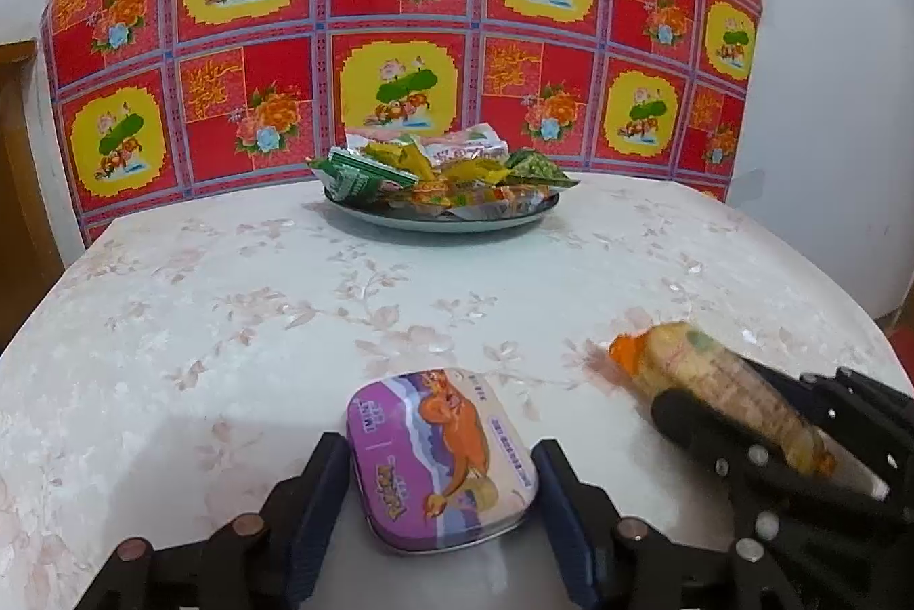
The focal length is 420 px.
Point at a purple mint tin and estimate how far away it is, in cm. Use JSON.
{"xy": [445, 468], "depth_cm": 10.5}
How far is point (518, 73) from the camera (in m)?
0.355
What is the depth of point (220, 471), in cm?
11.8
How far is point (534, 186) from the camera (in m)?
0.254
